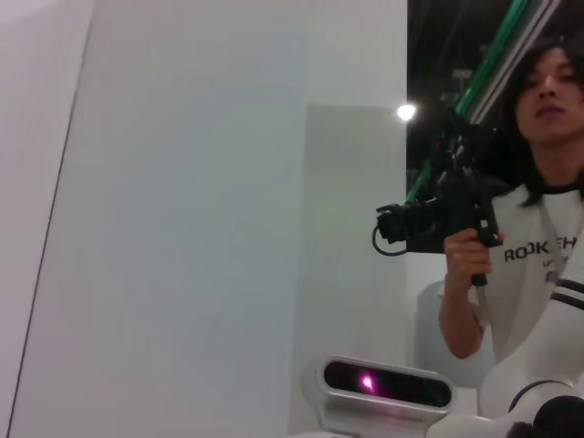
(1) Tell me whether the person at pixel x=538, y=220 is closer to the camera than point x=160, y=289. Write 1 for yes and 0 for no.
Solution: 0
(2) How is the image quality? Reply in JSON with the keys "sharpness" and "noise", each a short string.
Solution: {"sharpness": "somewhat soft", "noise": "some grain visible"}
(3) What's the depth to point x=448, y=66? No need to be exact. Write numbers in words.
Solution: One hundred eighty-two inches
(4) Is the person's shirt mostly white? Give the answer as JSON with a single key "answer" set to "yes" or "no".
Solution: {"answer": "yes"}
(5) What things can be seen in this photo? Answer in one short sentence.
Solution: A long-haired person holding a black handheld device, pale wall panels, a silver sensor bar with a glowing pink light, part of a white robot arm, and a green beam overhead.
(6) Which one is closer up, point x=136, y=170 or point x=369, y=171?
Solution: Point x=136, y=170
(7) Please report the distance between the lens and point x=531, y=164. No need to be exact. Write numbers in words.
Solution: Forty-three inches
